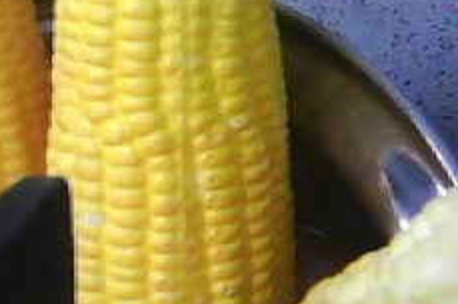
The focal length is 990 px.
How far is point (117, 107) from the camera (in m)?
0.18
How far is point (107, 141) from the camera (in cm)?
18.2
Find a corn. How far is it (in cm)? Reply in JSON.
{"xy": [167, 131], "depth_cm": 18.1}
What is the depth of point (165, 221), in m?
0.18
